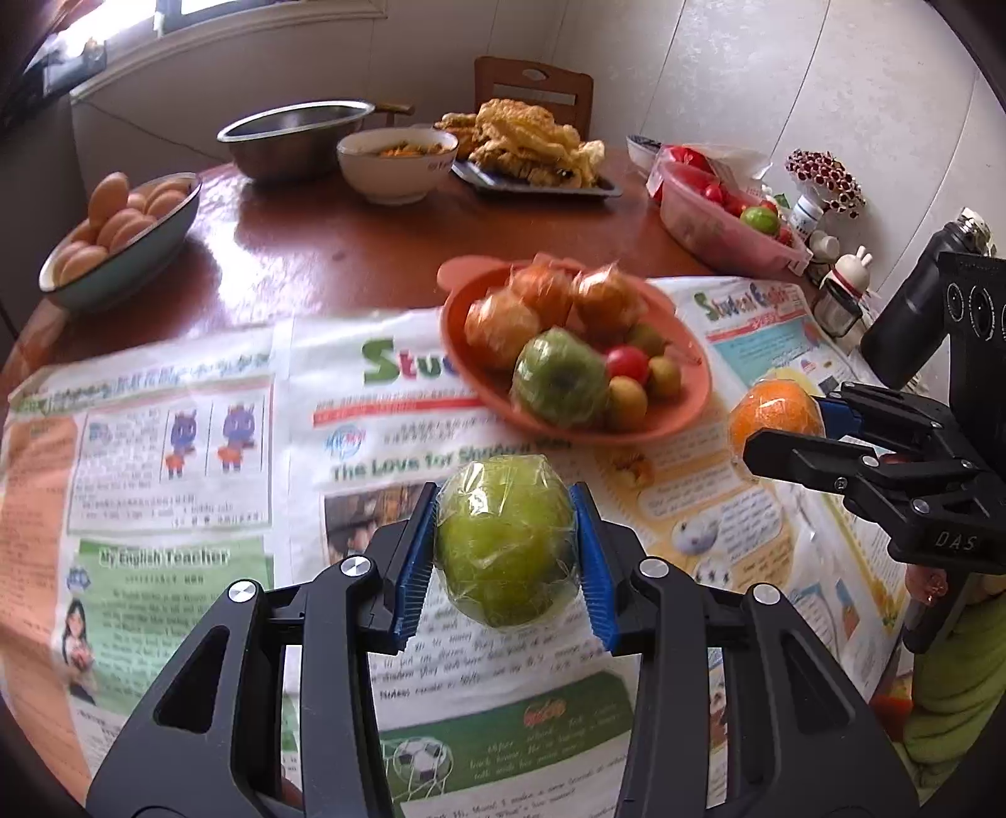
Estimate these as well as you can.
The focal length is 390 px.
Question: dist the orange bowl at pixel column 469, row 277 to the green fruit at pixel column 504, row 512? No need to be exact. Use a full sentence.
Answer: As the crow flies, the orange bowl at pixel column 469, row 277 to the green fruit at pixel column 504, row 512 is 16 centimetres.

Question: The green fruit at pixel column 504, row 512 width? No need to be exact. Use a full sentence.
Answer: Width-wise, the green fruit at pixel column 504, row 512 comes in at 4 centimetres.

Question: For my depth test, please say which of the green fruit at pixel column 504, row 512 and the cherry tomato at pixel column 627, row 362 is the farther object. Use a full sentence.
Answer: Between the cherry tomato at pixel column 627, row 362 and the green fruit at pixel column 504, row 512, the one that lies farther from the camera is the cherry tomato.

